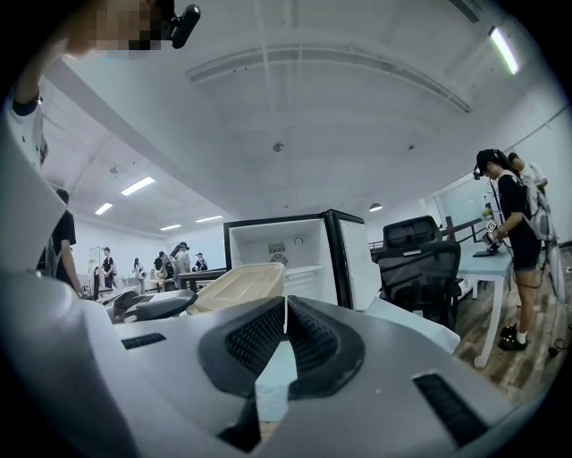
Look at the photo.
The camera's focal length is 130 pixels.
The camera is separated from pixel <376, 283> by 57.6 cm.
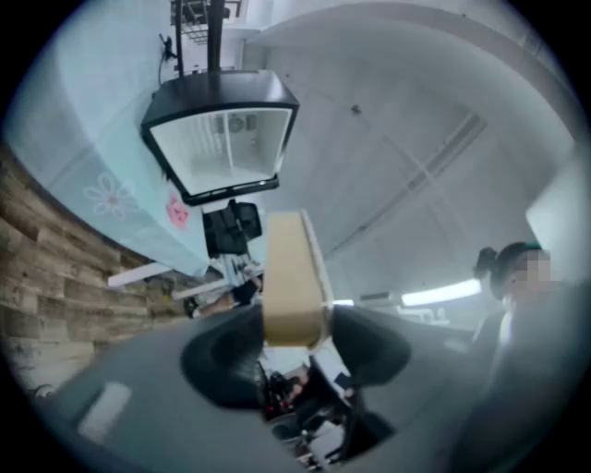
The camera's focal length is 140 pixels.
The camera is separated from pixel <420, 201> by 177.8 cm.
